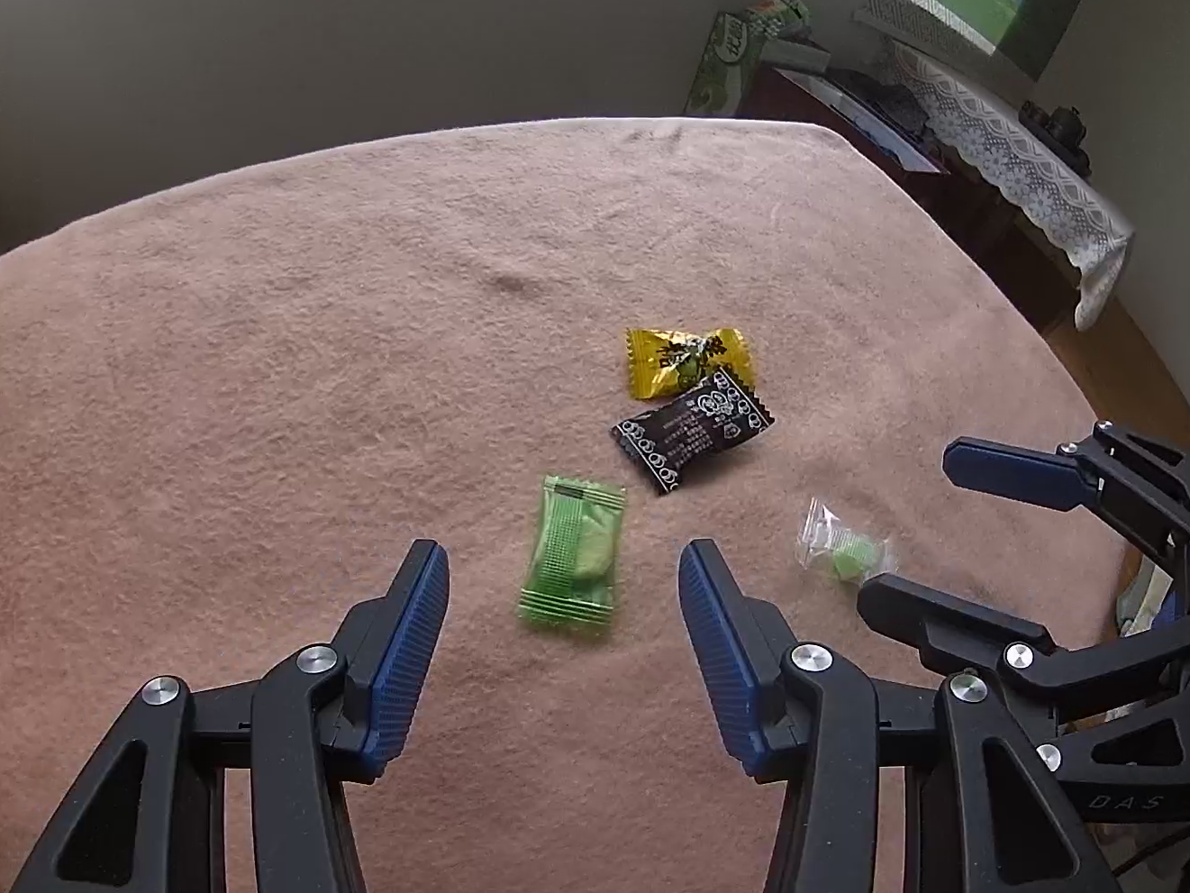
Question: If you read the image row by row starting at the bottom edge, which of the yellow snack @ (x=667, y=360) or the green snack packet @ (x=567, y=588) comes up first?
1) the yellow snack
2) the green snack packet
Answer: 2)

Question: If the photo were rotated a quarter turn counterclockwise, would the fuzzy matt pink cloth @ (x=251, y=381) end up nearer the bottom or top?
1) top
2) bottom
Answer: 2)

